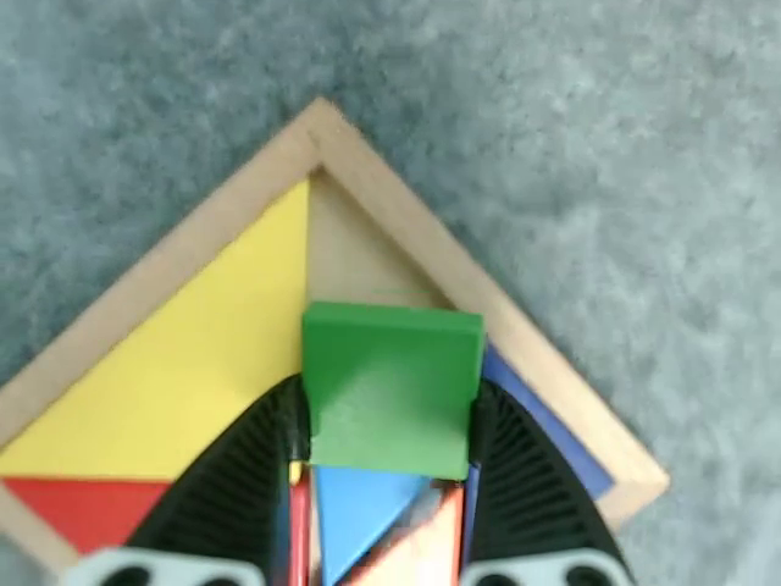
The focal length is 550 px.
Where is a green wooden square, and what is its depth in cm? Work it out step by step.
Pixel: (392, 372)
Edge pixels: (304, 378), (473, 397)
Span in the image = √((473 - 304)² + (397 - 378)²) = 170 px
Real span ≈ 3.6 cm
Depth = focal length · real span / span in the image = 550 · 3.6 / 170 = 11.6 cm
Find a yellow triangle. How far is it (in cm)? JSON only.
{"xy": [153, 403], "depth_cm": 12.0}
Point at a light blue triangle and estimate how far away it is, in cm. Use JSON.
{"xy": [359, 501], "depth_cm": 12.7}
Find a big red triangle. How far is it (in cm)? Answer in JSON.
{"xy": [95, 513], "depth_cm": 12.2}
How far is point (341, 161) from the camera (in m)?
0.12
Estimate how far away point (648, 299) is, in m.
0.13
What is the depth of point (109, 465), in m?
0.12
